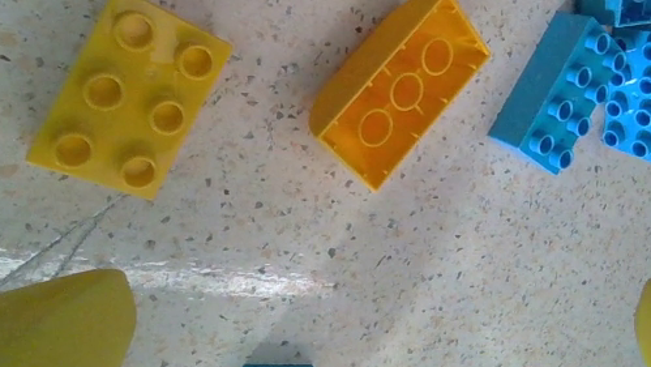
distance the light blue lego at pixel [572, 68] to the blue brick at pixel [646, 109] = 5.8 centimetres
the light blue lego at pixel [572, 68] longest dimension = 6.2 centimetres
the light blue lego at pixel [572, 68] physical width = 3.6 centimetres
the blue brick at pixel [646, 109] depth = 23.8 centimetres
